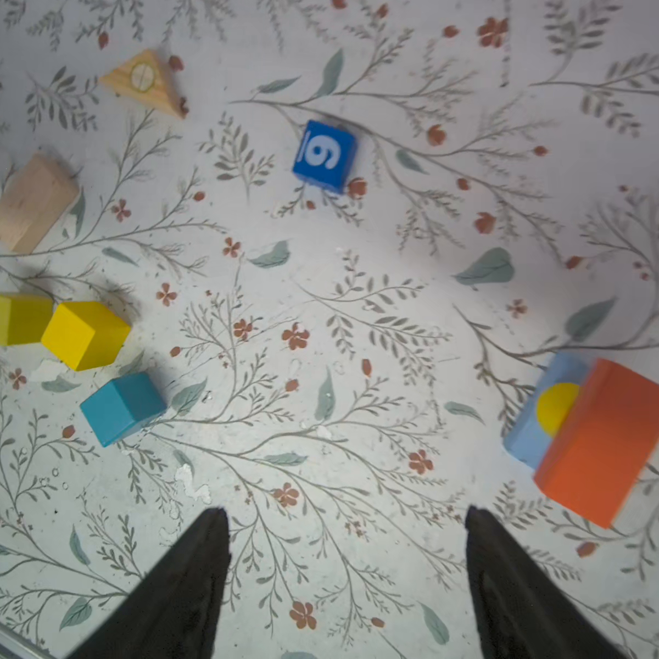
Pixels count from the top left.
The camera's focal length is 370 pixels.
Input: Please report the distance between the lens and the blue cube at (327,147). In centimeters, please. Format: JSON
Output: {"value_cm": 21}
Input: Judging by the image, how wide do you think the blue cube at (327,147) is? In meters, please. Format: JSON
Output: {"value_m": 0.03}
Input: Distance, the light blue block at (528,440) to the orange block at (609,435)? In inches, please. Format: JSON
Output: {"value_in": 2}
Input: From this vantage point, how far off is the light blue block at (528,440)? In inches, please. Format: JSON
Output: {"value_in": 8}
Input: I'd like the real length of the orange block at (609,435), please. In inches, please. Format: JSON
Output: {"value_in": 2}
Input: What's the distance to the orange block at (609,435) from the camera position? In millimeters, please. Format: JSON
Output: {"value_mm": 148}
